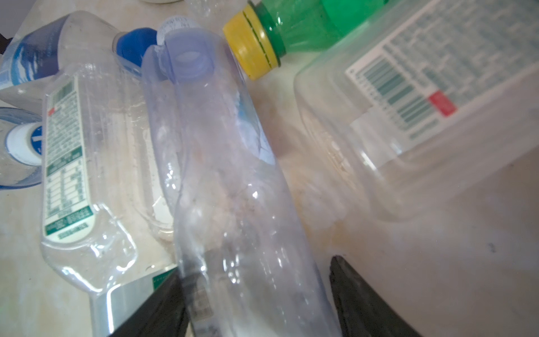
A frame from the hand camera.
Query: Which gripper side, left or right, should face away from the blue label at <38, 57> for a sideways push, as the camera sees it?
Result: right
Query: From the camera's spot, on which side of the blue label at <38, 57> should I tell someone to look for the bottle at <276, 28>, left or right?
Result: right
